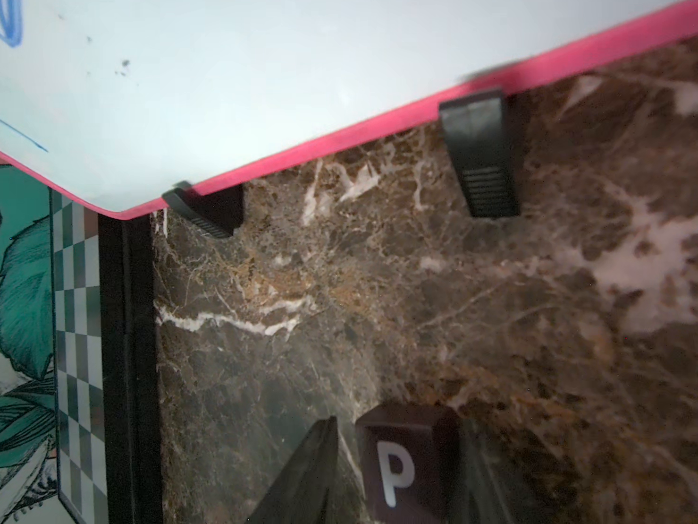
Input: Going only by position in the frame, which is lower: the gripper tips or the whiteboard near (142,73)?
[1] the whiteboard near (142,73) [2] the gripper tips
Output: 2
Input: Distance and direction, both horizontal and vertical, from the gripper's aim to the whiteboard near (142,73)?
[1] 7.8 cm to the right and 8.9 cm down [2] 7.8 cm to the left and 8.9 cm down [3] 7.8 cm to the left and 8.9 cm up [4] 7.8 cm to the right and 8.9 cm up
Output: 3
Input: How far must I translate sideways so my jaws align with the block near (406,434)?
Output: 0.2 cm to the right
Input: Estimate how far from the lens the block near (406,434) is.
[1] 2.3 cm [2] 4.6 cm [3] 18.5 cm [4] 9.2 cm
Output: 4
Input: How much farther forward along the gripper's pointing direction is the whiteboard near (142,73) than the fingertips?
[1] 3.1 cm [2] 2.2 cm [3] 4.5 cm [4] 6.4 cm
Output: 3
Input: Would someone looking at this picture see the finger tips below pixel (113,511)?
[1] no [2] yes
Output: 1
